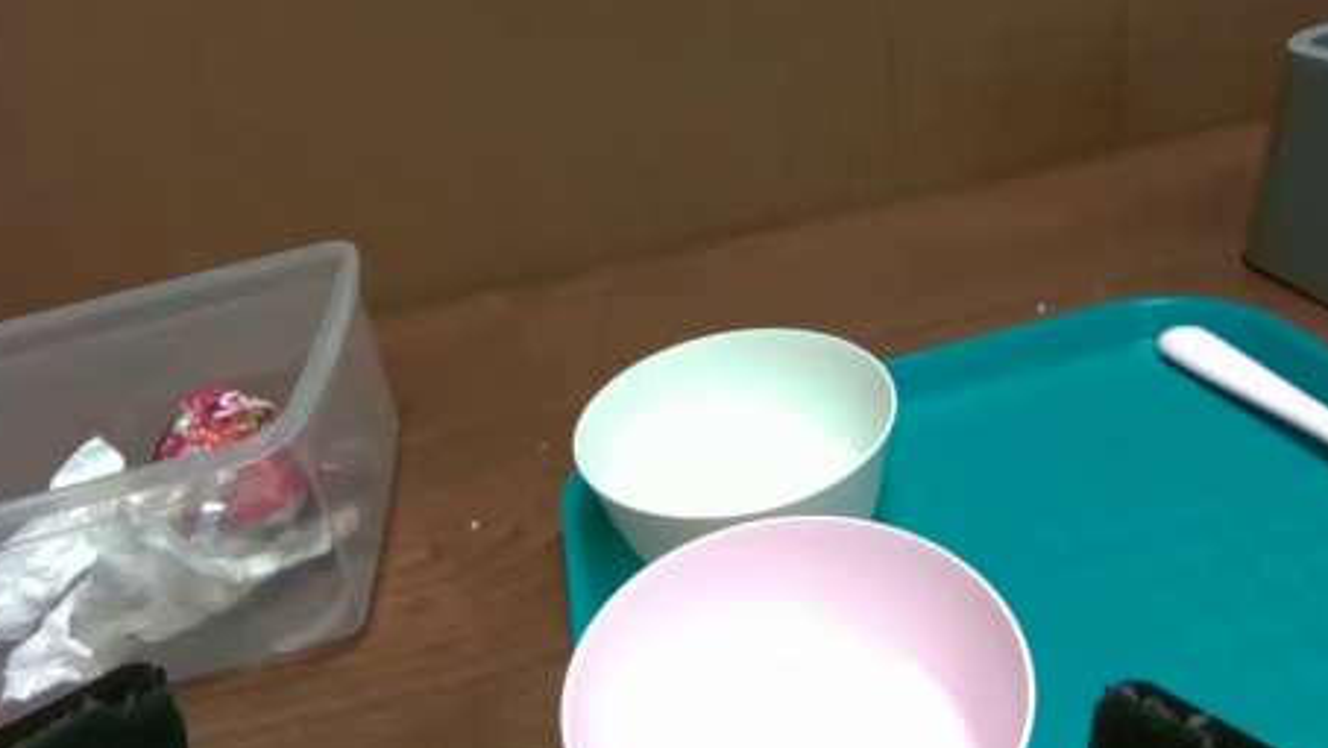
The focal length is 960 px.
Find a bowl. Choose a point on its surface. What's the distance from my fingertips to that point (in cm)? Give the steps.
Where the fingertips would meet: at (630, 718), depth ≈ 9.5 cm
Bowl: at (795, 717), depth ≈ 27.6 cm
Ahead = object depth − fingertip depth = 27.6 − 9.5 = 18.1 cm
Right of the fingertips ≈ 4.6 cm
Down from the fingertips ≈ 6.4 cm
Distance = √(ahead² + right² + down²) = √(18.1² + 4.6² + 6.4²) = 19.7 cm
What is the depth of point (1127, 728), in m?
0.089
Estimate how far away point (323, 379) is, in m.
0.337
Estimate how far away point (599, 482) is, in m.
0.353
